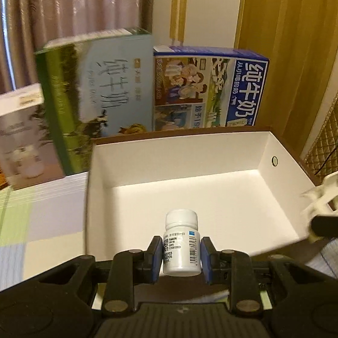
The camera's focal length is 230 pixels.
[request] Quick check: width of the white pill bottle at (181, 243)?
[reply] 0.9 in
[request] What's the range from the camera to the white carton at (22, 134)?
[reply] 13.1 in
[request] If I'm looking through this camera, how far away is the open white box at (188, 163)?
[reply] 17.2 in
